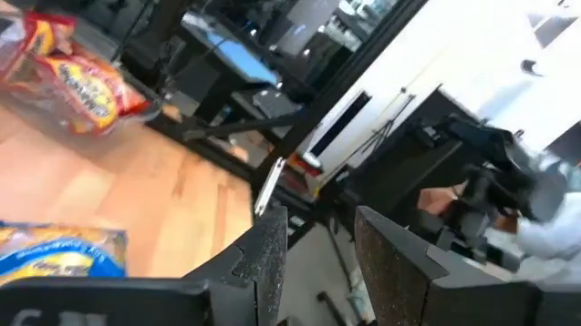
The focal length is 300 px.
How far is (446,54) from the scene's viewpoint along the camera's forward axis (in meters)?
2.956

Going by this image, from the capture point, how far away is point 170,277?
413mm

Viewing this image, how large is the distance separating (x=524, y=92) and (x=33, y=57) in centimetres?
361.0

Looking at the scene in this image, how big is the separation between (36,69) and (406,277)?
570 millimetres

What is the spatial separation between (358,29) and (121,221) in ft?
11.730

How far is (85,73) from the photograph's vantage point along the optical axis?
1.482ft

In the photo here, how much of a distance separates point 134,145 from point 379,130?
3.026 meters

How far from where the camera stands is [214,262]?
6.5 centimetres

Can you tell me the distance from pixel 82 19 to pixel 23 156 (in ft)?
10.297

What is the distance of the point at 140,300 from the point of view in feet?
0.117

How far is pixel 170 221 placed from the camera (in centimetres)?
49.8

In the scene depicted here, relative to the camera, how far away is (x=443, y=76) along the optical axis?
3.006 metres

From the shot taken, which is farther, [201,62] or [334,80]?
[201,62]

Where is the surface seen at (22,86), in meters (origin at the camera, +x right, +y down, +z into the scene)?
(-0.406, -0.117, 0.447)

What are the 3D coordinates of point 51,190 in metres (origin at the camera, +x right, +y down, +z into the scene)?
(-0.320, 0.037, 0.393)

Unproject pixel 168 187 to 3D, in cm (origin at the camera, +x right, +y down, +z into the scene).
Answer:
(-23.4, 4.6, 56.4)

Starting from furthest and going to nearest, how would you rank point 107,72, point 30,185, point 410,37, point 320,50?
point 320,50 > point 410,37 > point 107,72 > point 30,185

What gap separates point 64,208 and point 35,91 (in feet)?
0.668

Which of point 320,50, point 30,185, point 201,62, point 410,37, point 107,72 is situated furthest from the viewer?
point 320,50

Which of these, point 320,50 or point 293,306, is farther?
point 320,50

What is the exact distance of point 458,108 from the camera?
2813mm

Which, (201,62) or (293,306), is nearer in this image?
(201,62)

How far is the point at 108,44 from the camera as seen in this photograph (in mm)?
2743
